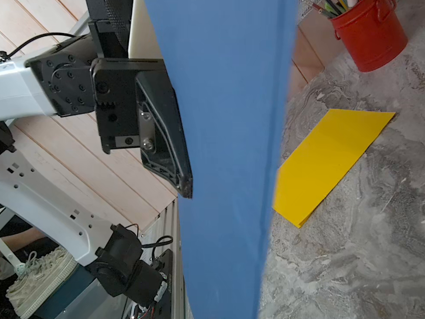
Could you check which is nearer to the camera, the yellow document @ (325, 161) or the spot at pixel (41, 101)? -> the spot at pixel (41, 101)
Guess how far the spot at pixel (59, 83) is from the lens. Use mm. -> 294 millimeters
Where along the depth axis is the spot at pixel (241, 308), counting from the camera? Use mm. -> 73 millimeters
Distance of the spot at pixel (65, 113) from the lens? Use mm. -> 313 millimeters
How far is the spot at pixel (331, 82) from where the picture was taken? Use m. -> 0.616 meters
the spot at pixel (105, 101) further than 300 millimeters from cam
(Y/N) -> N
